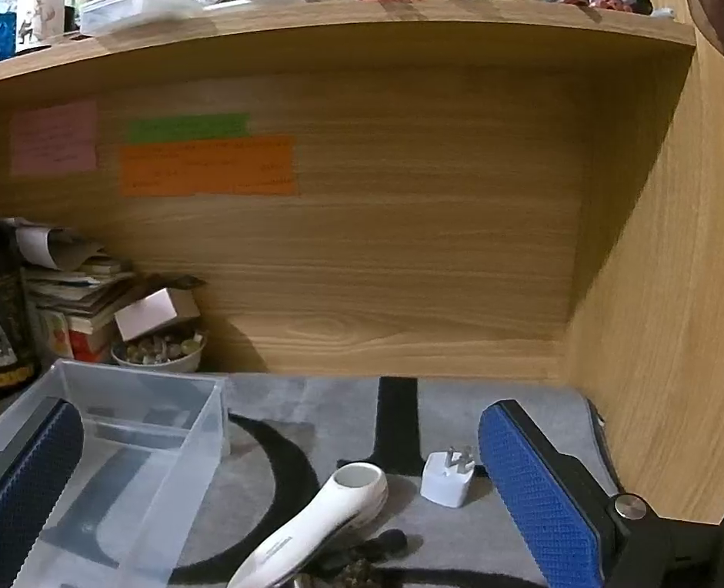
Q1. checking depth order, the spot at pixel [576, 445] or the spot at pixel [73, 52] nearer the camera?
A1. The spot at pixel [73, 52] is closest.

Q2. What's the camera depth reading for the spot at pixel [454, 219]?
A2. Estimated at 495 mm.

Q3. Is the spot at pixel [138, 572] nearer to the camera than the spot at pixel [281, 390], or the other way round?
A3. Going with the spot at pixel [138, 572].

